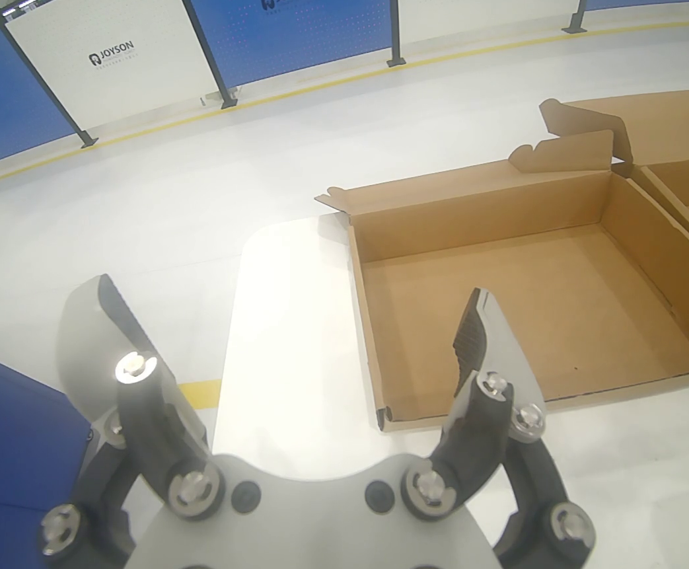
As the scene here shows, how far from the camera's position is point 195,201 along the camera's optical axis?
6.072 ft

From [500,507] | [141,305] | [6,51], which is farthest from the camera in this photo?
[6,51]

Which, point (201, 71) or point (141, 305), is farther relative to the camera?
point (201, 71)

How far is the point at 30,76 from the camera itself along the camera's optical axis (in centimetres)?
230.3

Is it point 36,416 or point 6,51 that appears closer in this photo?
point 36,416

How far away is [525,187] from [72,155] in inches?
149.60

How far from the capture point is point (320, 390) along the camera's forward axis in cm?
33.0

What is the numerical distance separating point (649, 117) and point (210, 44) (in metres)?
2.99

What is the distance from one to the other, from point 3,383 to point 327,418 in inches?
41.32

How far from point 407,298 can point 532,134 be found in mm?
1853

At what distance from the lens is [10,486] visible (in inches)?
28.47

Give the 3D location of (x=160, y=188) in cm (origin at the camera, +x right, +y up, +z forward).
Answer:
(-125.6, 65.9, 202.7)

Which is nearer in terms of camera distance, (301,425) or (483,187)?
(301,425)

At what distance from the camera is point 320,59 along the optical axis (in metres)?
2.58

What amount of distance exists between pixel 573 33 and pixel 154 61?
352.8cm

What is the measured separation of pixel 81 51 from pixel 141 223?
1.88 meters

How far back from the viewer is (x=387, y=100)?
2.23 meters

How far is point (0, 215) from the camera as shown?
2267 millimetres

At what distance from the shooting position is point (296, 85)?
8.833 feet

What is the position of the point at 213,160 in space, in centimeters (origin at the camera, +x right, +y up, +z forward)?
(-91.8, 87.0, 212.6)

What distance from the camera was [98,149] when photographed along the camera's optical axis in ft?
8.68

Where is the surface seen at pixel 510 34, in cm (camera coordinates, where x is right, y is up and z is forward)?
(142.5, 212.3, 263.7)

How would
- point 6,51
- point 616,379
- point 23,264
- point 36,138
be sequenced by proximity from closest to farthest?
point 616,379
point 23,264
point 6,51
point 36,138
